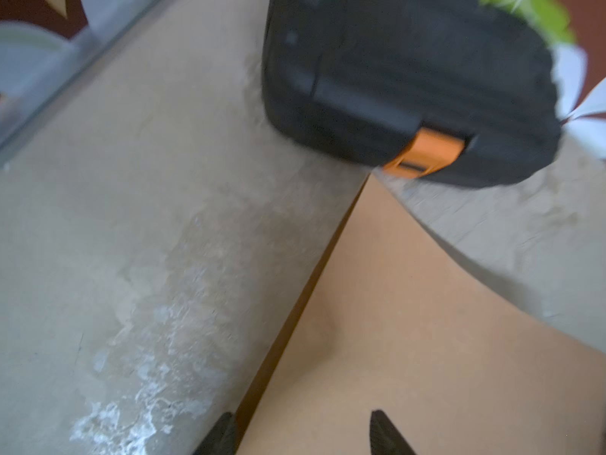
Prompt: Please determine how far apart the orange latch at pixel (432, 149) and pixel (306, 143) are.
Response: Going straight from the orange latch at pixel (432, 149) to pixel (306, 143) covers 9.0 cm.

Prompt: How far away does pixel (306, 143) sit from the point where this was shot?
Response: Looking through the camera, pixel (306, 143) is about 19.4 cm away.

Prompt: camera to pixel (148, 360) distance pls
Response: The camera's distance to pixel (148, 360) comes out to 15.6 cm.

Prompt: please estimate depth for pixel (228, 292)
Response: Seen from the camera, pixel (228, 292) lies at a depth of 17.1 cm.

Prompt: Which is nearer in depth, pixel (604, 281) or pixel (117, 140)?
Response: Of pixel (604, 281) and pixel (117, 140), the one in front from the camera's view is pixel (117, 140).

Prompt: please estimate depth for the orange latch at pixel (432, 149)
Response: The distance between the lens and the orange latch at pixel (432, 149) is 17.3 cm.

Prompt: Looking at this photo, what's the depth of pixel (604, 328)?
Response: The z-distance from the camera to pixel (604, 328) is 25.4 cm.

